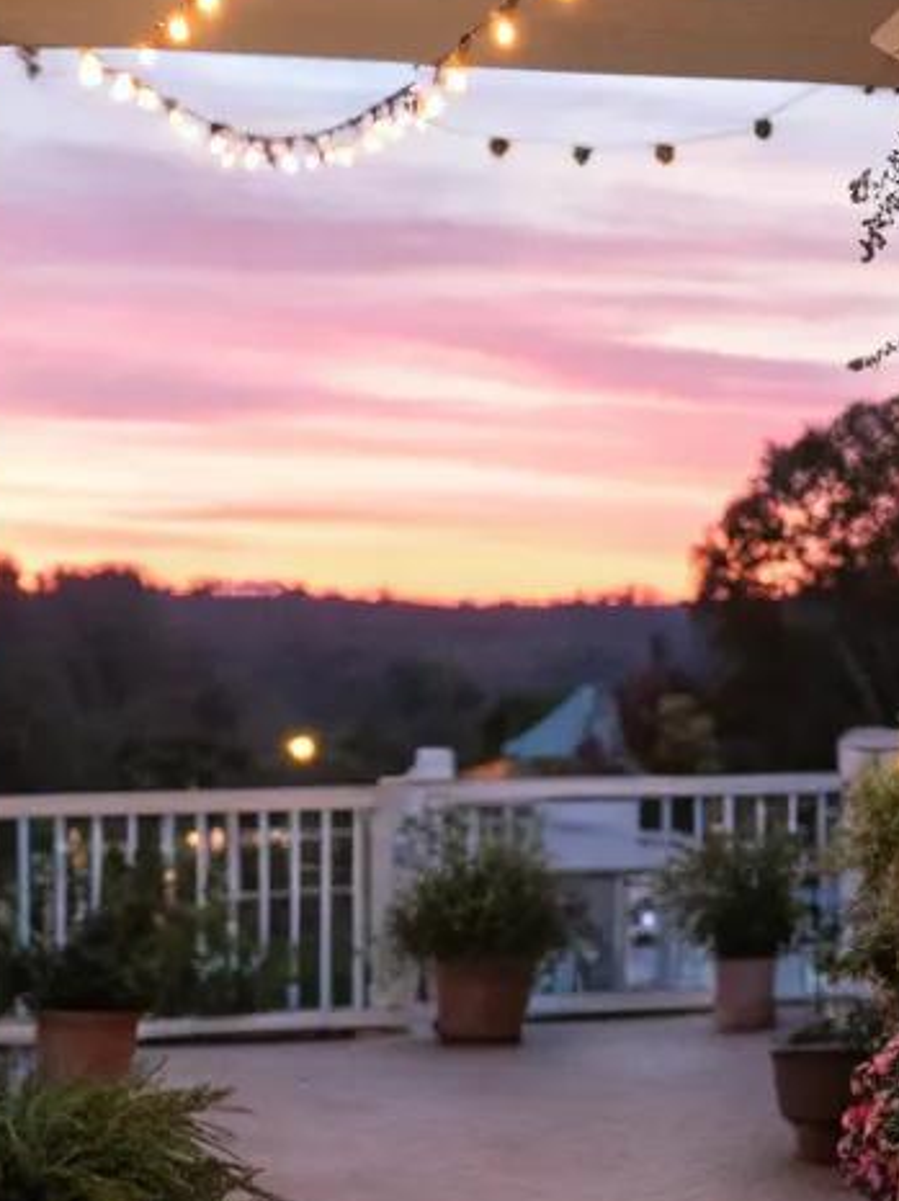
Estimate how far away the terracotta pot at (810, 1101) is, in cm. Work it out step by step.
Edge pixels: (816, 1033), (816, 1166)
Physical span ≈ 34.5 cm
Span in the image = 1166 - 1033 = 133 px
Focal length ≈ 2710 px
Depth = focal length * physical span / span in the image = 2710 * 34.5 / 133 = 703.0 cm
